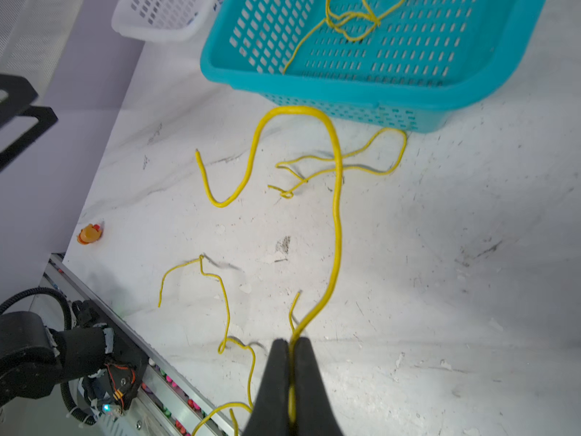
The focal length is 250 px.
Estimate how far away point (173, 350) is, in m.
0.320
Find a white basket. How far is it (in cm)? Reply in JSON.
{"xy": [149, 20], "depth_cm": 43.2}
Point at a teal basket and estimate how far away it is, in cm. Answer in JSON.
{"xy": [444, 50], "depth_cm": 24.1}
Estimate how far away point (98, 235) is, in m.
0.464
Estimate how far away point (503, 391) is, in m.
0.173
